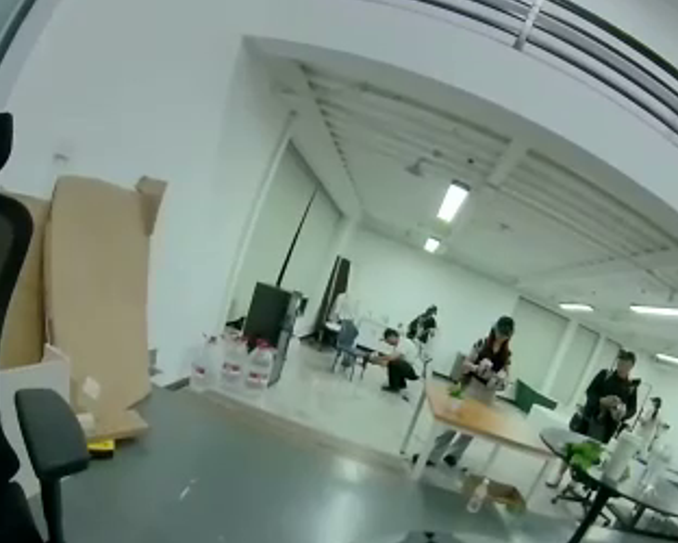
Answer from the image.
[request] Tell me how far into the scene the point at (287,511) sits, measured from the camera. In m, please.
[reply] 1.283 m
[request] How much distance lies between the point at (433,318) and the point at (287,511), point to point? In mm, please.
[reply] 3402 mm
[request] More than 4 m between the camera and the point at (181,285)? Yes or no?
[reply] no
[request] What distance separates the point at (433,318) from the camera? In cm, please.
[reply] 427.4 cm
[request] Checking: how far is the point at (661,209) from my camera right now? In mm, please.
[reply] 1526 mm
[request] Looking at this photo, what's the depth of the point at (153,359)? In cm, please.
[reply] 212.6 cm
